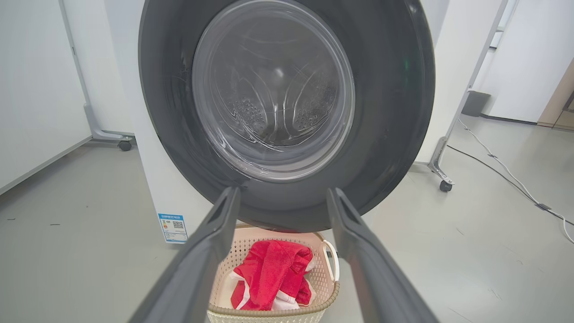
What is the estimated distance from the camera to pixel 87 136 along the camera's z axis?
1.029m

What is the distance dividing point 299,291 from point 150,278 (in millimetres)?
347

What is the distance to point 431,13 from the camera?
0.343 m

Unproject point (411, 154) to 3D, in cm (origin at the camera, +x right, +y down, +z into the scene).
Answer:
(15.8, -2.2, 27.8)

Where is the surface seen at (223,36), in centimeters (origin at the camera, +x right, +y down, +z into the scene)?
(-11.5, -23.8, 38.1)

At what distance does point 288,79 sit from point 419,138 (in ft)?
0.882

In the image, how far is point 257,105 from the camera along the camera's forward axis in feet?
1.536

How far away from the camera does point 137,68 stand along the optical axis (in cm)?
37.6

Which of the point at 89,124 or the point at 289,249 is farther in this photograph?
the point at 89,124

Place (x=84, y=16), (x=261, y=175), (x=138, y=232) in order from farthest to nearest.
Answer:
(x=84, y=16), (x=138, y=232), (x=261, y=175)

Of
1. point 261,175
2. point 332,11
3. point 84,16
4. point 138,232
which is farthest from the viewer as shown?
point 84,16

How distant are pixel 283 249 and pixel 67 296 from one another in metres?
0.457

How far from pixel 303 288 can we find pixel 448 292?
45.9 cm

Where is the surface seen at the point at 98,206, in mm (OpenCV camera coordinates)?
(-588, 110, 656)

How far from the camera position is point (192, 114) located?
1.401ft

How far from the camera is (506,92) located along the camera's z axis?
2239mm

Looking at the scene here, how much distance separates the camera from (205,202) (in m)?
0.529

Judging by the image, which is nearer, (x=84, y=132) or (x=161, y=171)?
(x=161, y=171)

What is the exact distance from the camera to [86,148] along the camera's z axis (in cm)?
97.7

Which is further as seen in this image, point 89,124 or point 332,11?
point 89,124

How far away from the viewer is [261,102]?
0.465m

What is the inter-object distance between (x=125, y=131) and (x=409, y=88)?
1258mm

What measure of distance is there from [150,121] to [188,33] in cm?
18.3
